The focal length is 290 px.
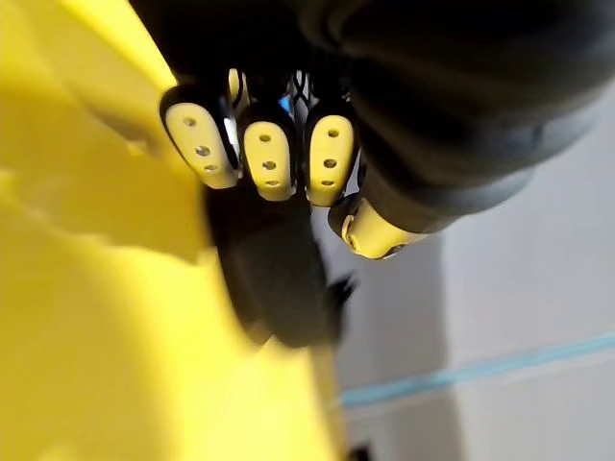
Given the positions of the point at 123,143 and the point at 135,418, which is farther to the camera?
the point at 123,143

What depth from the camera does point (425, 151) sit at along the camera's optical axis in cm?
6.1

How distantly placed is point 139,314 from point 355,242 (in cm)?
8.9

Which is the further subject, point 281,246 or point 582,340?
point 582,340

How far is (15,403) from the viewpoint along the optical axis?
90mm

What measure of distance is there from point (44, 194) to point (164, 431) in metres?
0.118

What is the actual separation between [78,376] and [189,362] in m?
0.051

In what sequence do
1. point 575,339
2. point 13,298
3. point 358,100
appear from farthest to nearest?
point 575,339 → point 13,298 → point 358,100

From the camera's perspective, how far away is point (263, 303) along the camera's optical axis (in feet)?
0.410

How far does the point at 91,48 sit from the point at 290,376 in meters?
0.216

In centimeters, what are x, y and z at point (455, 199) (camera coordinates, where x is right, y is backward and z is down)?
(3.2, -6.7, -0.9)

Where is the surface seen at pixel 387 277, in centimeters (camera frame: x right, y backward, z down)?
(15.8, -64.2, 8.4)

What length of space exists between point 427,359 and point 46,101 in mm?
754

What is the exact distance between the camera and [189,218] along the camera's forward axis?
0.141 meters

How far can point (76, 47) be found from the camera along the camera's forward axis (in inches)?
6.23

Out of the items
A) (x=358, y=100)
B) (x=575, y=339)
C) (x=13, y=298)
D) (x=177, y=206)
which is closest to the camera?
(x=358, y=100)

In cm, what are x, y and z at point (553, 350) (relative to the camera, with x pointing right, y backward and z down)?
(57.7, -70.0, 27.1)

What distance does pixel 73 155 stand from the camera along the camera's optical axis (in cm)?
14.7

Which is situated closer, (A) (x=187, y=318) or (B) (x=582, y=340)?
(A) (x=187, y=318)

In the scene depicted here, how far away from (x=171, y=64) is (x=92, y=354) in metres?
0.130

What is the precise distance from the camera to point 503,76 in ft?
0.142

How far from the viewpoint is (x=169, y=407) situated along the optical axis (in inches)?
4.25

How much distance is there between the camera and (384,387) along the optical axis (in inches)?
26.63
